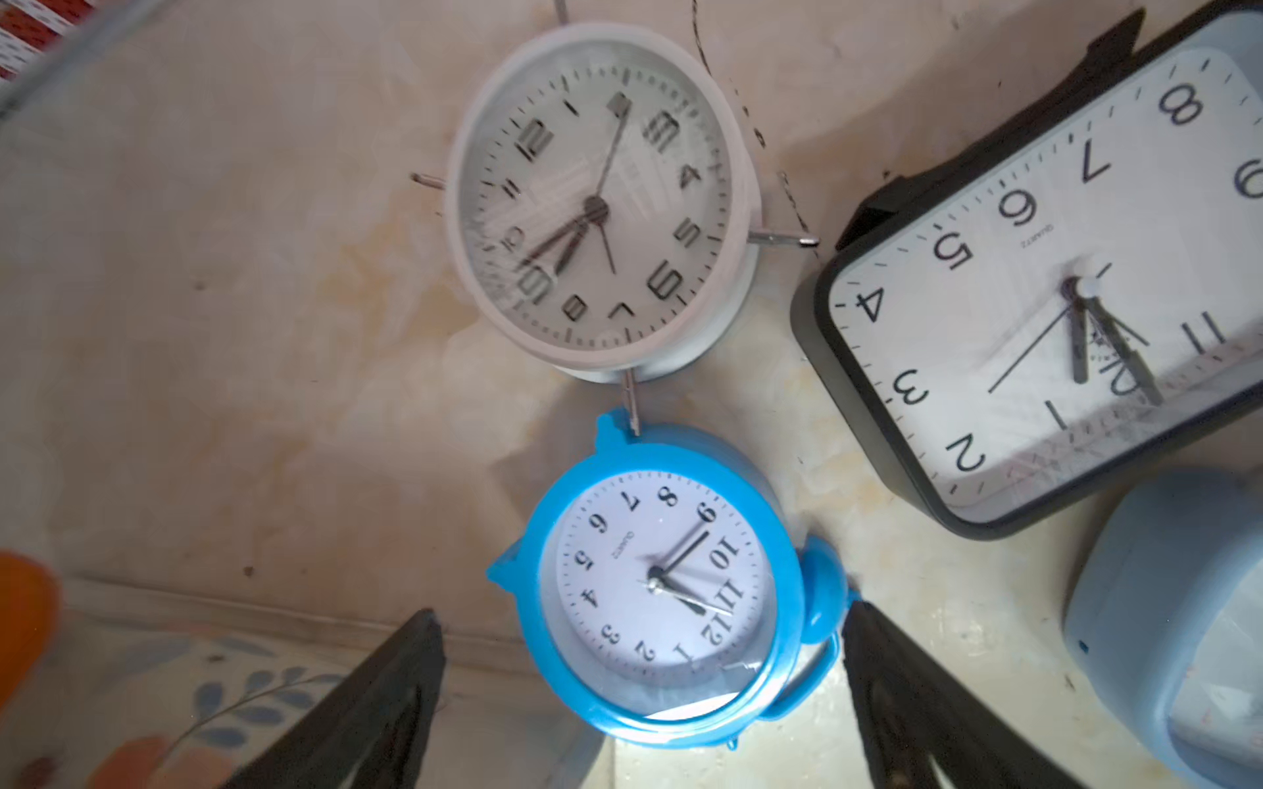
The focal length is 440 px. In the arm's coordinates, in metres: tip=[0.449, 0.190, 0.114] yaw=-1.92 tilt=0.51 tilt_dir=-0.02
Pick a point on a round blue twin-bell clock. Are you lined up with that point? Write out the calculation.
Round blue twin-bell clock: pixel (668, 601)
Spot straight below the gripper: (673, 535)
Offset right in the picture: about -0.002 m
Offset up in the picture: about -0.024 m
Picture right, in the arm's axes = (cos(yaw), sin(yaw)) = (cos(-1.92), sin(-1.92)) = (-0.342, -0.940)
Picture up, in the arm's axes = (-sin(yaw), cos(yaw)) = (0.940, -0.342)
Move = offset right * picture right + offset up * picture up = -0.002 * (-0.342, -0.940) + (-0.024) * (0.940, -0.342) = (-0.022, 0.010) m
Target = tip + move = (0.449, 0.190) + (-0.022, 0.010) = (0.427, 0.200) m
Distance to move = sqrt((-0.022)^2 + 0.010^2) = 0.024 m
Lined up (within 0.02 m)? 0.024 >= 0.02, so no
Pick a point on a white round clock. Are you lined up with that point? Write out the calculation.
White round clock: pixel (602, 197)
Spot straight below the gripper: (673, 535)
Offset right in the picture: about -0.023 m
Offset up in the picture: about 0.113 m
Picture right, in the arm's axes = (cos(yaw), sin(yaw)) = (cos(-1.92), sin(-1.92)) = (-0.342, -0.940)
Picture up, in the arm's axes = (-sin(yaw), cos(yaw)) = (0.940, -0.342)
Move = offset right * picture right + offset up * picture up = -0.023 * (-0.342, -0.940) + 0.113 * (0.940, -0.342) = (0.114, -0.017) m
Target = tip + move = (0.449, 0.190) + (0.114, -0.017) = (0.563, 0.173) m
Distance to move = sqrt(0.114^2 + (-0.017)^2) = 0.115 m
Lined up (within 0.02 m)? 0.115 >= 0.02, so no
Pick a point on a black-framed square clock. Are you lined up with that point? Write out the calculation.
Black-framed square clock: pixel (1054, 286)
Spot straight below the gripper: (673, 535)
Offset right in the picture: about 0.121 m
Offset up in the picture: about 0.082 m
Picture right, in the arm's axes = (cos(yaw), sin(yaw)) = (cos(-1.92), sin(-1.92)) = (-0.342, -0.940)
Picture up, in the arm's axes = (-sin(yaw), cos(yaw)) = (0.940, -0.342)
Move = offset right * picture right + offset up * picture up = 0.121 * (-0.342, -0.940) + 0.082 * (0.940, -0.342) = (0.036, -0.142) m
Target = tip + move = (0.449, 0.190) + (0.036, -0.142) = (0.485, 0.048) m
Distance to move = sqrt(0.036^2 + (-0.142)^2) = 0.146 m
Lined up (within 0.02 m)? 0.146 >= 0.02, so no
